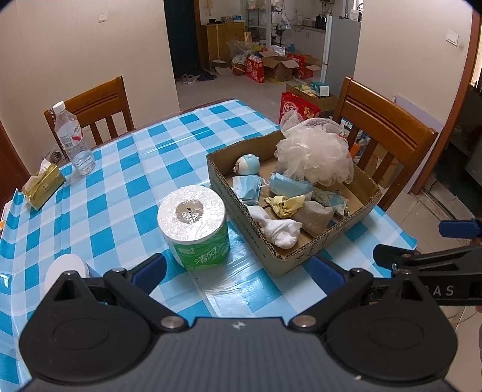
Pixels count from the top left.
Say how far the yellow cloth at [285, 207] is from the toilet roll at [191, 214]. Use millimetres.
about 162 millimetres
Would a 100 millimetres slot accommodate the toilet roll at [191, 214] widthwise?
yes
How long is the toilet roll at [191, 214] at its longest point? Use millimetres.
about 123 millimetres
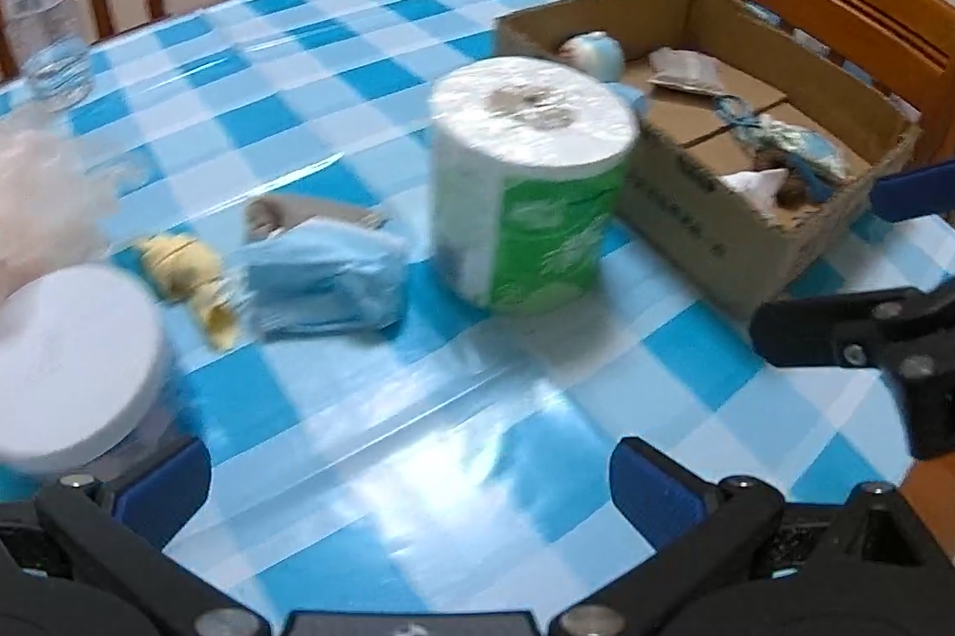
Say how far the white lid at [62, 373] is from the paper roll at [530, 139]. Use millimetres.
about 216 millimetres
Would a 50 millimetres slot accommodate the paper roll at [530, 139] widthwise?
no
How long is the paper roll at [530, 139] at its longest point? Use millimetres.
about 132 millimetres
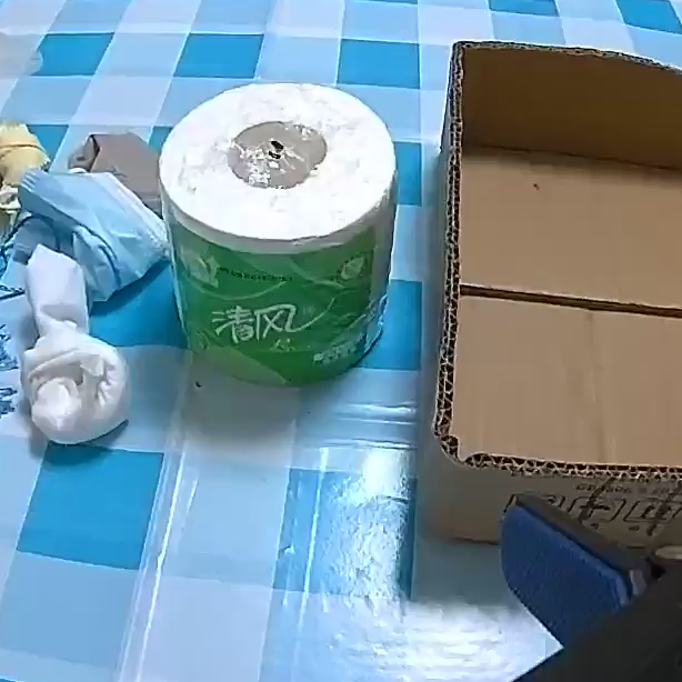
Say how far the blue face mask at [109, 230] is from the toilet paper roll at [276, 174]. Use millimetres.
about 113 millimetres
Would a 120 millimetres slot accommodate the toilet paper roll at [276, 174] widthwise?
yes
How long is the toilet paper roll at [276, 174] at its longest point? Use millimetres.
about 132 millimetres
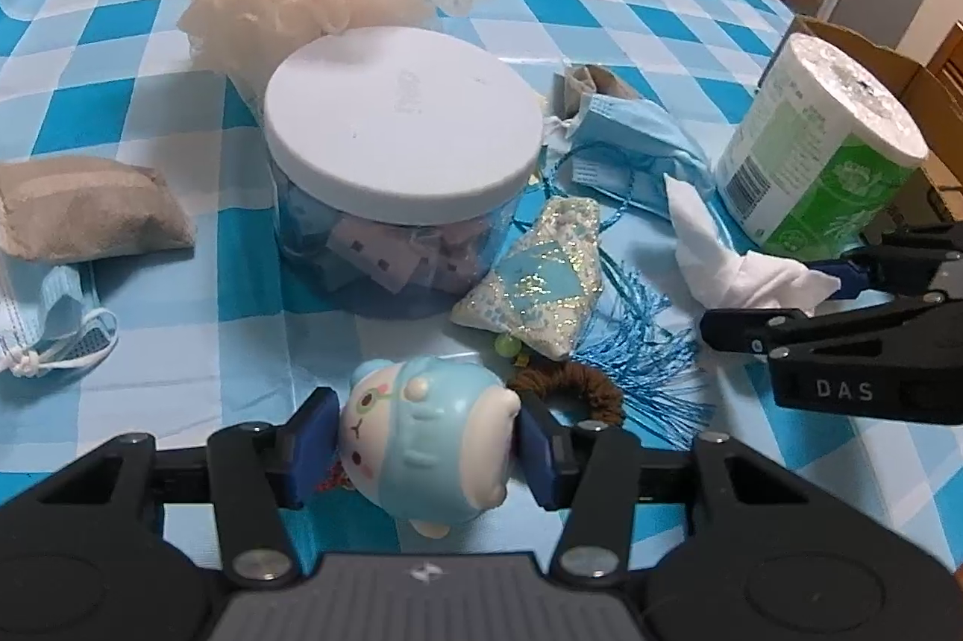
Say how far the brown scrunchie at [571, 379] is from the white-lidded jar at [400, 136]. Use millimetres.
about 102 millimetres
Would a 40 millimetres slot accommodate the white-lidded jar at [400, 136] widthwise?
no
